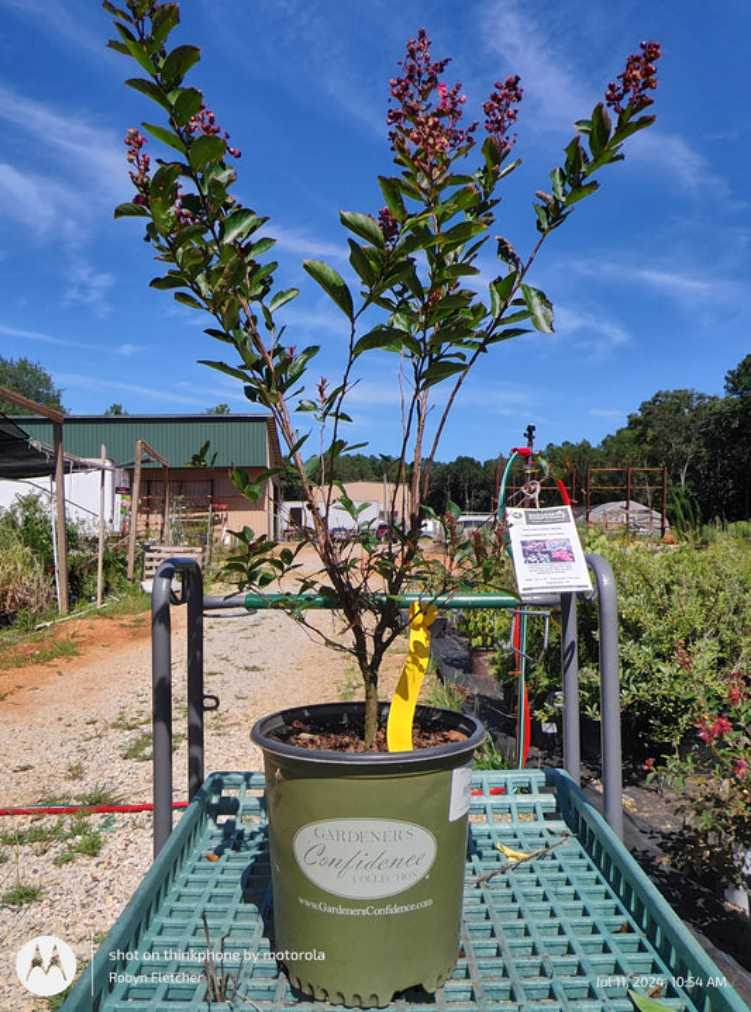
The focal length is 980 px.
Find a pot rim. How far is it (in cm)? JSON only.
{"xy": [369, 757], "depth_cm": 106.5}
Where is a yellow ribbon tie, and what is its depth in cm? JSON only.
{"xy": [410, 679], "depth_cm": 120.4}
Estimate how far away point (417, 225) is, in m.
1.02
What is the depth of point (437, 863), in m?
1.10
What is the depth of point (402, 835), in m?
1.09
